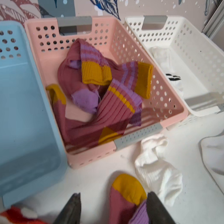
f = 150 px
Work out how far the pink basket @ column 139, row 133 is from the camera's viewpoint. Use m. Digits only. 0.205
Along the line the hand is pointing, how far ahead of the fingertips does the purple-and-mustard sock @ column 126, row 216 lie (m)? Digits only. 0.065
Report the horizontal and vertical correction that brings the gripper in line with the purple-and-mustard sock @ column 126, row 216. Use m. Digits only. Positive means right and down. [+0.022, +0.130]
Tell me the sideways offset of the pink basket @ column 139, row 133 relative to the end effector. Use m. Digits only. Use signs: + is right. +0.038
